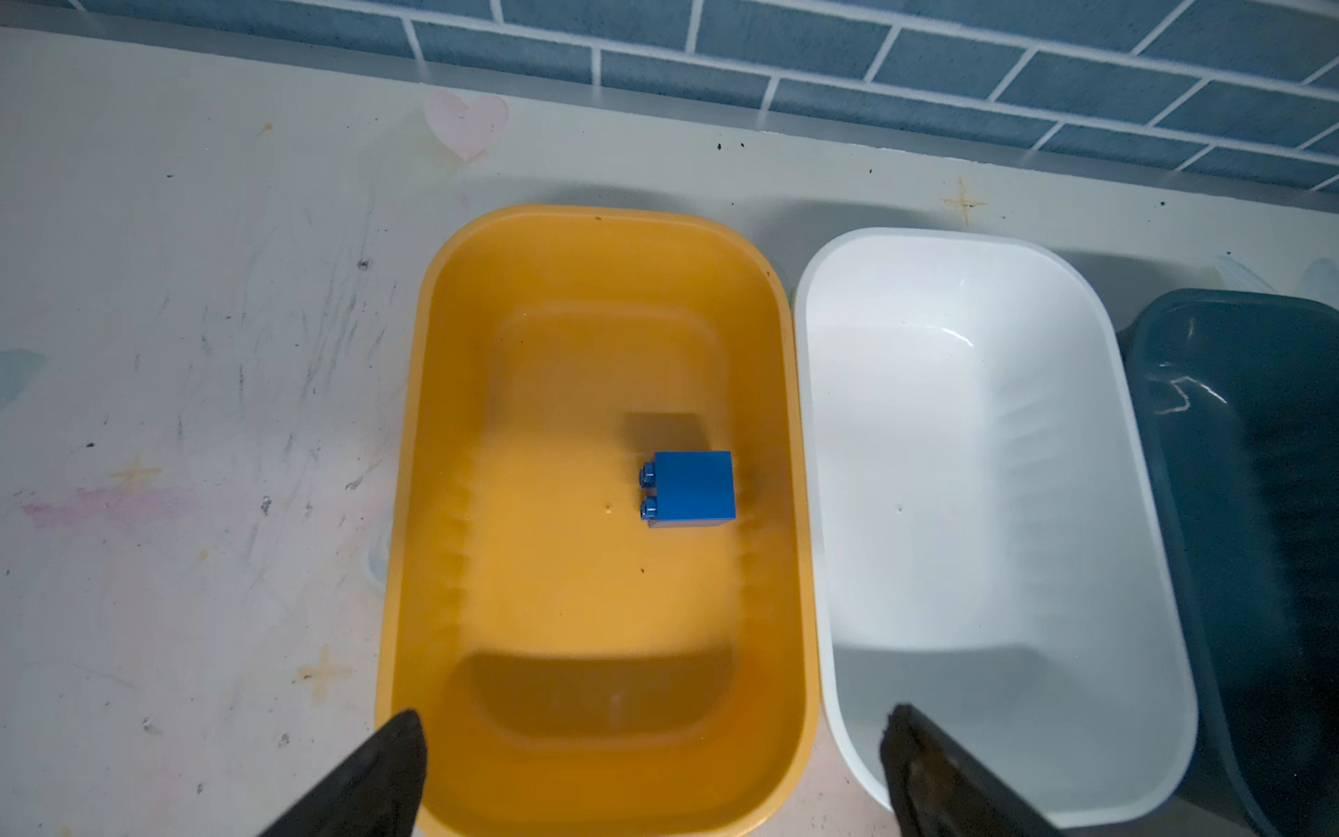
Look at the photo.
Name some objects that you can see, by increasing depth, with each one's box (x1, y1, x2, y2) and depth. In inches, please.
1. blue toy block: [638, 451, 736, 528]; 8.9 in
2. yellow plastic bin: [377, 206, 819, 837]; 9.2 in
3. white plastic bin: [796, 229, 1197, 828]; 10.4 in

